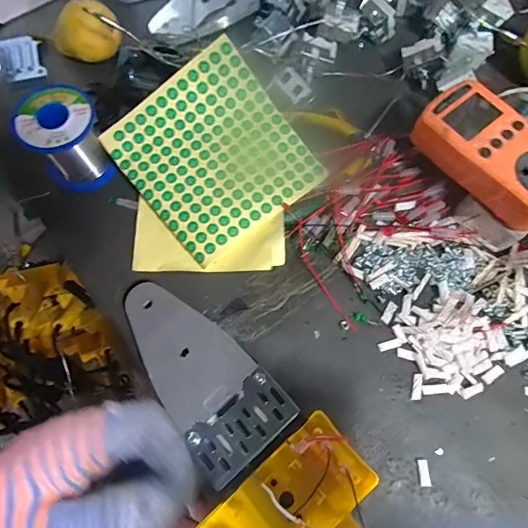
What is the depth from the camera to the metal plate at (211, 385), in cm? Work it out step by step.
Opposite edges: (124, 300), (264, 451)
Physical size across the view ~ 15.7 cm
Size in pixels = sqrt((264 - 124)**2 + (451 - 300)**2) = 206 px
Focal length ~ 390 px
Depth = focal length * physical size / size in pixels = 390 * 15.7 / 206 = 29.7 cm
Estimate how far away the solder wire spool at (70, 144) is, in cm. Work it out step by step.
Opposite edges: (30, 92), (110, 180)
Physical size across the view ~ 10.5 cm
Size in pixels = sqrt((110 - 30)**2 + (180 - 92)**2) = 119 px
Depth = focal length * physical size / size in pixels = 390 * 10.5 / 119 = 34.4 cm
